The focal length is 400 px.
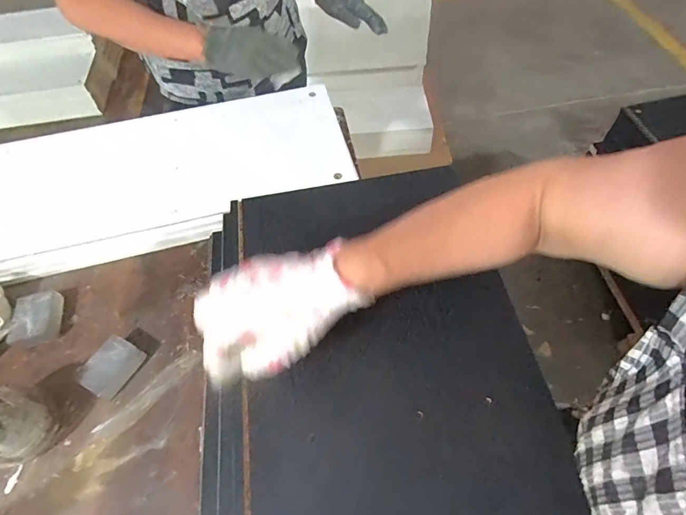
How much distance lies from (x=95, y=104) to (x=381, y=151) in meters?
1.342

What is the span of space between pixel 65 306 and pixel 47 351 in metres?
0.067

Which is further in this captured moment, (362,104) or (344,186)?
(362,104)

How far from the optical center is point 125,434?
1.669 ft

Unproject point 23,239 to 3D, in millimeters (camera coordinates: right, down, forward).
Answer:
(-493, -29, 648)

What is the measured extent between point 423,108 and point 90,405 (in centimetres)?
163.0

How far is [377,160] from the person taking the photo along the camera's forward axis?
64.08 inches

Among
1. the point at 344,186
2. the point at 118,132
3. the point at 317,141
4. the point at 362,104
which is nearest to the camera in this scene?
the point at 344,186

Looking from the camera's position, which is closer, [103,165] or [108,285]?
[108,285]

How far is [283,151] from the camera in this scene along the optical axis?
692mm

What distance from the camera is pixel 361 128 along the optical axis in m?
1.765

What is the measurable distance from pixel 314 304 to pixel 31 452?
16.70 inches

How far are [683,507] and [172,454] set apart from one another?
49.3cm

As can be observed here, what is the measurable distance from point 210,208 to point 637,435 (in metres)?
0.606

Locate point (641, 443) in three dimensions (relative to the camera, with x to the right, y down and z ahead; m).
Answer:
(0.181, 0.112, 0.232)

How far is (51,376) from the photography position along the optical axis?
0.548m

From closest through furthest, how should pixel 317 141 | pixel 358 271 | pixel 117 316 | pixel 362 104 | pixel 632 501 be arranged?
pixel 632 501 < pixel 358 271 < pixel 117 316 < pixel 317 141 < pixel 362 104

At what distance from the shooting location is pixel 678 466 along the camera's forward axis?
0.202 meters

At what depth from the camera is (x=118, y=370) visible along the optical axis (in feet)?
1.737

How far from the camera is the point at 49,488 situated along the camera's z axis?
1.576 ft

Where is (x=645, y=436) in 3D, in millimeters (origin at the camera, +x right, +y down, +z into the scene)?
(182, 107, 230)

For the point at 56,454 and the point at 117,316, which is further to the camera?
the point at 117,316

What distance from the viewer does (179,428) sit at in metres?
0.509
